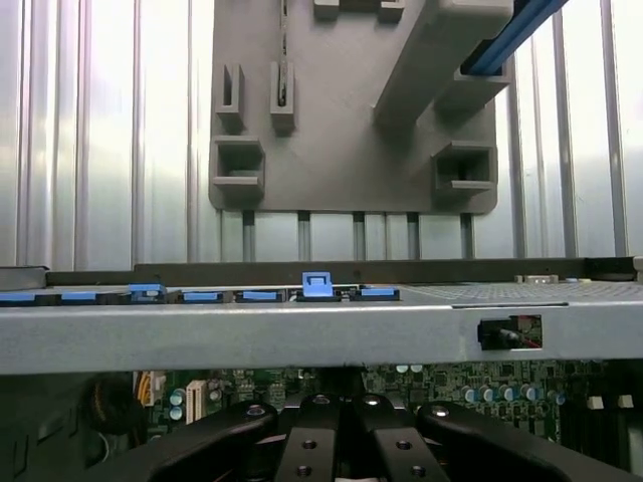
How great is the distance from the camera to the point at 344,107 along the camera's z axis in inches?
11.31

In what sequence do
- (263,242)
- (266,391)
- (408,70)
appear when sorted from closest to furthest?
(408,70) → (266,391) → (263,242)

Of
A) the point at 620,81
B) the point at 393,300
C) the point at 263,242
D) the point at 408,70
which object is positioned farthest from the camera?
the point at 620,81

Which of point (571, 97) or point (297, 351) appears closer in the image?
point (297, 351)

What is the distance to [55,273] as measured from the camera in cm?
26.6

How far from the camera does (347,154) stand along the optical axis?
28.6 centimetres

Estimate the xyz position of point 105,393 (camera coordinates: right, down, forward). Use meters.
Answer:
(-0.111, 0.077, 0.203)

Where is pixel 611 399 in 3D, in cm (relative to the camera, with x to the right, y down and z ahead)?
(18.8, 9.9, 25.3)

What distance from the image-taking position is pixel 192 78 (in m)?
0.287

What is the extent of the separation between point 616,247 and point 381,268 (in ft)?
0.605

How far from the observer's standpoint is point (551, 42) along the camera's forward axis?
0.306 metres

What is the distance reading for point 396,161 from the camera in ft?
0.941

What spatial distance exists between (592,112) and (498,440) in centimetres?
31.1

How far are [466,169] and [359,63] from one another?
11.0cm

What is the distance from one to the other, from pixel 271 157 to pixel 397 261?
0.115m

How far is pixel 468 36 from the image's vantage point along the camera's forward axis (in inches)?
6.44

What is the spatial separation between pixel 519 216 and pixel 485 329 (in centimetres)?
20.9

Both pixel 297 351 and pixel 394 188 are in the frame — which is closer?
pixel 297 351

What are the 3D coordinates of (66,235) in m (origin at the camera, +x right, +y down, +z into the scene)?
(-0.177, -0.007, 0.273)

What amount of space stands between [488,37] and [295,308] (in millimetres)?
140

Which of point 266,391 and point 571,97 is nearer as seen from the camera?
point 266,391

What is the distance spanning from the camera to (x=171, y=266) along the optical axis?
26.5cm

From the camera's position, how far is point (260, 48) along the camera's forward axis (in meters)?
0.285
